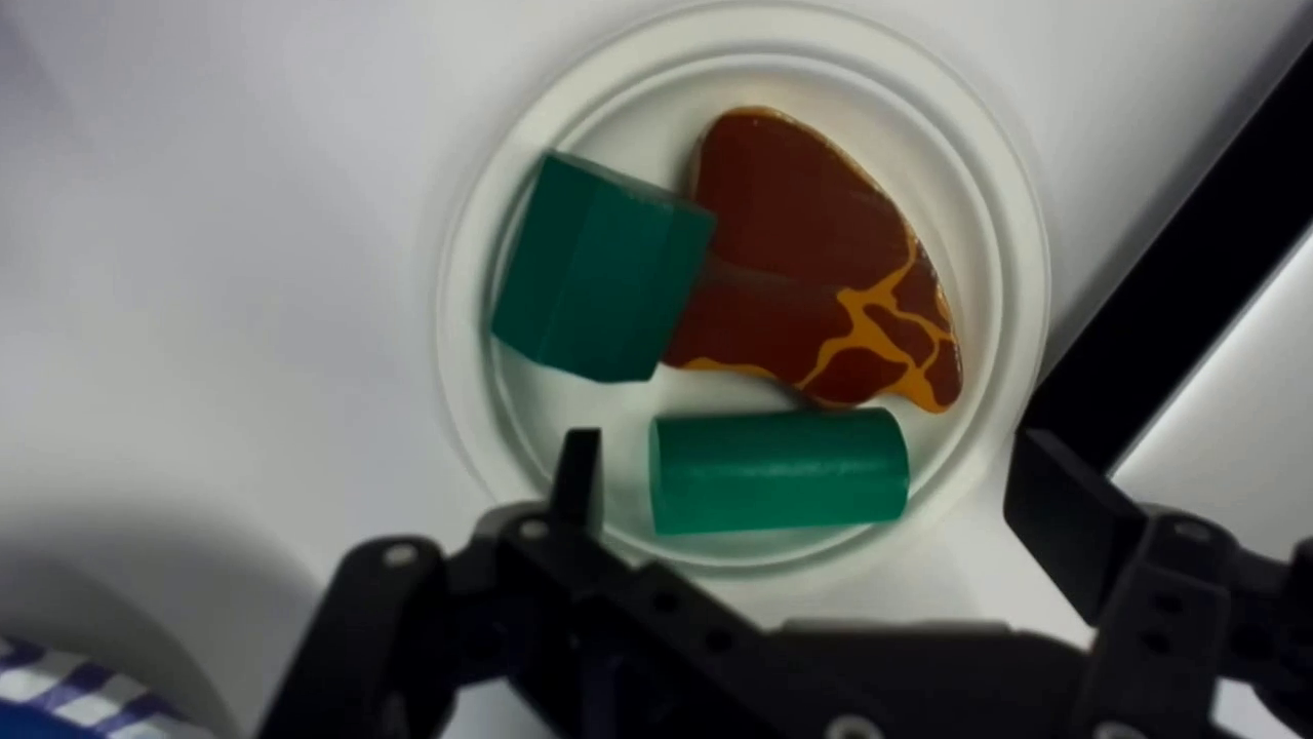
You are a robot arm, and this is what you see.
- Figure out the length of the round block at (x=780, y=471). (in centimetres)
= 6.6
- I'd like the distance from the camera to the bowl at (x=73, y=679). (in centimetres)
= 16.2
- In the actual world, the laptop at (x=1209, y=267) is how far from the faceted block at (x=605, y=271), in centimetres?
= 15.3
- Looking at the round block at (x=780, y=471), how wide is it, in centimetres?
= 3.0
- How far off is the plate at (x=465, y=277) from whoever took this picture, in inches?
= 7.0
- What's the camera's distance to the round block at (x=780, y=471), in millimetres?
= 188
